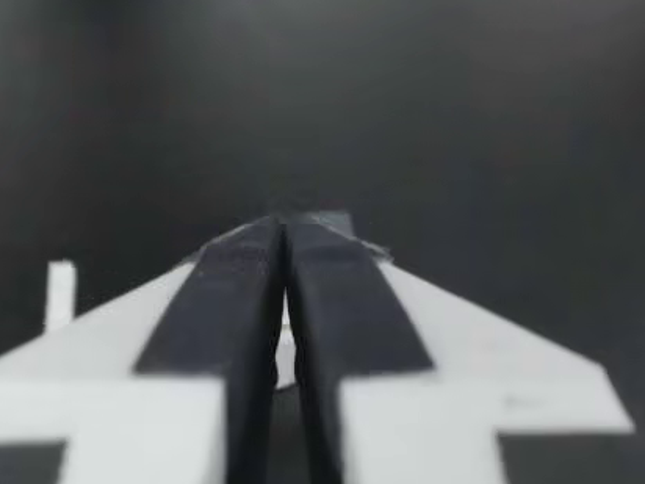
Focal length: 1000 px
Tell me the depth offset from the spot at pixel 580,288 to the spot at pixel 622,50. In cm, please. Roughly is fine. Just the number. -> 9
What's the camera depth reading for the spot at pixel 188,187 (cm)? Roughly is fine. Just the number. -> 40
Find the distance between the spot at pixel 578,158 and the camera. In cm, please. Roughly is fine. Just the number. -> 43
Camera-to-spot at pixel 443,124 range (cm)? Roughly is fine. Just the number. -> 44
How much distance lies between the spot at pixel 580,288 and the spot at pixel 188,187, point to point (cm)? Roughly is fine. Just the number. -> 16
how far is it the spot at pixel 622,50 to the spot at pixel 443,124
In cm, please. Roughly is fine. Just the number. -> 11
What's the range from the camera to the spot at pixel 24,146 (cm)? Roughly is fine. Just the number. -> 41
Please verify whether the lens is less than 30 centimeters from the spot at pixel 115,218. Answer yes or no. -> No
